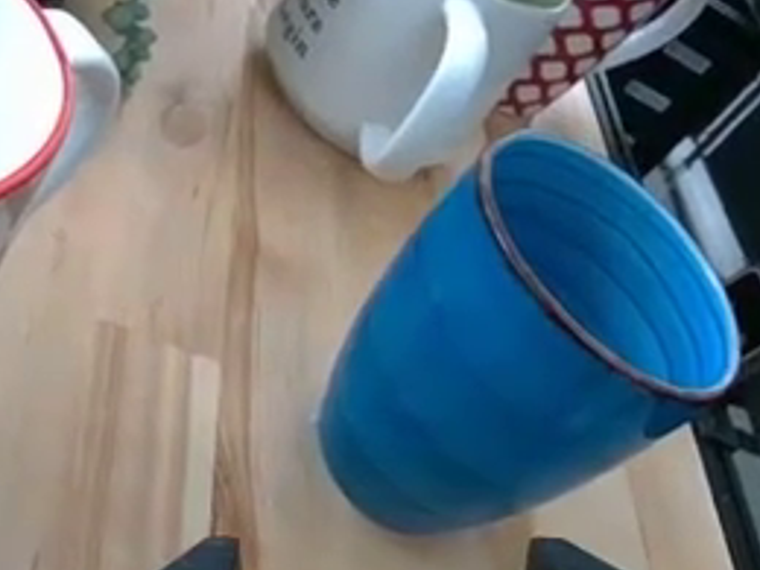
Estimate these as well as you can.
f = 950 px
(1) In this image, is the blue mug at pixel (542,346) narrower than 31 mm?
Solution: nope
(2) From the camera's point of view, is the handle at pixel (404,147) or the blue mug at pixel (542,346) farther away? Answer in a sentence.
Solution: The handle, it's more distant.
(3) how long is the thing, the blue mug at pixel (542,346)
Give it in mm. Tell me briefly.
Solution: 122 mm.
(4) From the handle at pixel (404,147), how far is the blue mug at pixel (542,346) in mm? Answer in a sentence.
Solution: It's about 158 mm.
